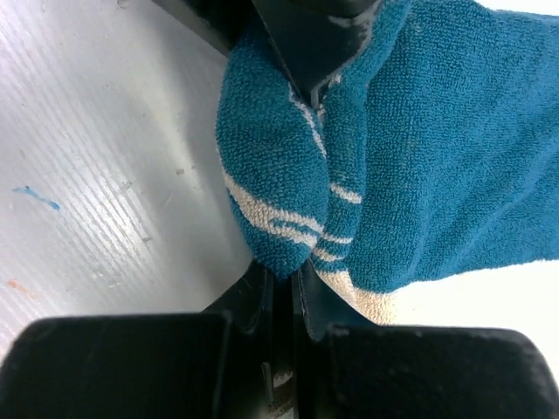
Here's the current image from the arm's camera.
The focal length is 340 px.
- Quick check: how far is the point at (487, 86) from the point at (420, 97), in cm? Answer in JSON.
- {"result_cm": 3.8}
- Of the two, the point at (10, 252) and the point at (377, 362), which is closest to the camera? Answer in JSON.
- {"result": "point at (377, 362)"}
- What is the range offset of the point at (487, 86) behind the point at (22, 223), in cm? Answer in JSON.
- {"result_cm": 2.3}
